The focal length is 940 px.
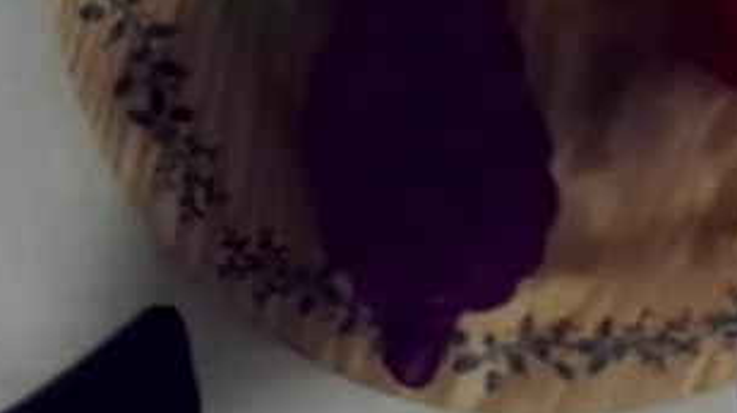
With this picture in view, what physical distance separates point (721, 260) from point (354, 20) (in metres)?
0.132

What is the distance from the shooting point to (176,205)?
0.861 ft

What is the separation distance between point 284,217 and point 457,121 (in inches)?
2.59

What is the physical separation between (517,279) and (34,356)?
0.520 feet

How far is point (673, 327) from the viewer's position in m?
0.271

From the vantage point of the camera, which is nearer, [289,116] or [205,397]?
[289,116]

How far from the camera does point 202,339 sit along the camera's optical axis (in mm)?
284

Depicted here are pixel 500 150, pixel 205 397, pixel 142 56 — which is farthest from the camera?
pixel 205 397

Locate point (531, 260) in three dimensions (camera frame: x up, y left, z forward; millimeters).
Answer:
(-14, -41, 233)

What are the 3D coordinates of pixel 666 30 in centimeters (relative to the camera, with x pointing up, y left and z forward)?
(5.1, -8.6, 25.7)

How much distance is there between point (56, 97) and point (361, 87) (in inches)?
3.92

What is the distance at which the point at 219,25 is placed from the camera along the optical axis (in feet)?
0.836

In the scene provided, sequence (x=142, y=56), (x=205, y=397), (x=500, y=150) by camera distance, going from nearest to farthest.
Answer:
(x=500, y=150) < (x=142, y=56) < (x=205, y=397)

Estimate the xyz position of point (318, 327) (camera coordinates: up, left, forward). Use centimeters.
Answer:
(-3.5, 1.5, 27.1)

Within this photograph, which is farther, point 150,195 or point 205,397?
point 205,397

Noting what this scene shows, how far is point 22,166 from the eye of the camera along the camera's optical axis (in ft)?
0.893

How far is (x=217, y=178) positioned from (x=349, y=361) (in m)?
0.065

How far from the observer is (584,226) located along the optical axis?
0.269m

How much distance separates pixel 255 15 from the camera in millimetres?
255

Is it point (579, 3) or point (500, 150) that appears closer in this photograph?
point (500, 150)

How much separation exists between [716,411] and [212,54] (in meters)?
0.196

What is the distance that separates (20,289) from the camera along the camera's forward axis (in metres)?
0.282

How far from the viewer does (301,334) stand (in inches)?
10.69
